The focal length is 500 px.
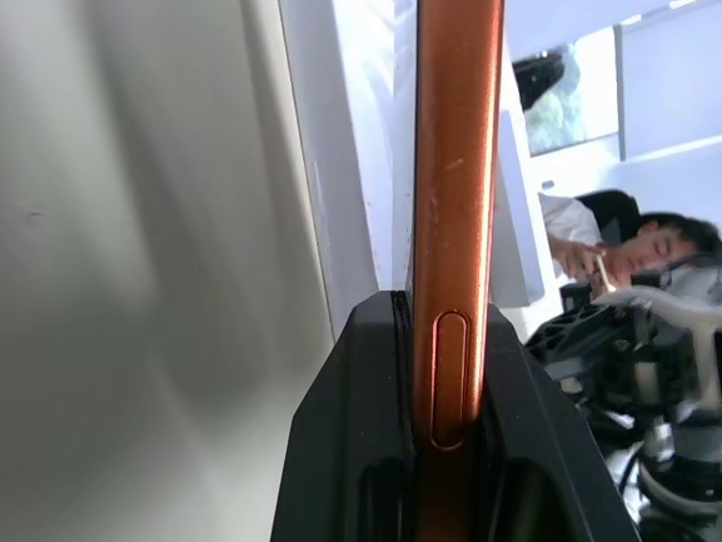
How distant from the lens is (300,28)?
168 millimetres

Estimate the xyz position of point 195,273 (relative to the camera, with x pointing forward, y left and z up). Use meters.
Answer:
(0.119, 0.040, -0.001)

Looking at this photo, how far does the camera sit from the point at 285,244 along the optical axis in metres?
0.154

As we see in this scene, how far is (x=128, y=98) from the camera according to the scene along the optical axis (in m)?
0.112

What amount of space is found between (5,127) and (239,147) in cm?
6.4

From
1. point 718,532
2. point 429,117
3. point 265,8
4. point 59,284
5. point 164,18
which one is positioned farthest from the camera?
point 718,532

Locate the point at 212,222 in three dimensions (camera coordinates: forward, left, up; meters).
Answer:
(0.127, 0.038, 0.013)

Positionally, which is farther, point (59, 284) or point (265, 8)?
point (265, 8)

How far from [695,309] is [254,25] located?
0.697 ft

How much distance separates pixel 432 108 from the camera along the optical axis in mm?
60

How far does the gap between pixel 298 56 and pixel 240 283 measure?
8.6 cm

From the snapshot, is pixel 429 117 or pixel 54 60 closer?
pixel 429 117

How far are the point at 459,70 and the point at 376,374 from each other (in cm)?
4.1

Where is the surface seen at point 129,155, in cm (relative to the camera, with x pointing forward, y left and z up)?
(10.9, 5.1, 2.6)

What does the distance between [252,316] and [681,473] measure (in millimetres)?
335

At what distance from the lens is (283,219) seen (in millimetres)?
155

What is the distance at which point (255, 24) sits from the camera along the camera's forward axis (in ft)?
0.533

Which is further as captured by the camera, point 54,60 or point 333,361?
point 54,60

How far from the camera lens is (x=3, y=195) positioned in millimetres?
84

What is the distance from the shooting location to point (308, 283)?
161mm

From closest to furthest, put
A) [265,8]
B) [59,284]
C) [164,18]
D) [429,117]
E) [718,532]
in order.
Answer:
1. [429,117]
2. [59,284]
3. [164,18]
4. [265,8]
5. [718,532]

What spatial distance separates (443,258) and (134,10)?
0.351 feet

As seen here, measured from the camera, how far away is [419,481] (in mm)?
64
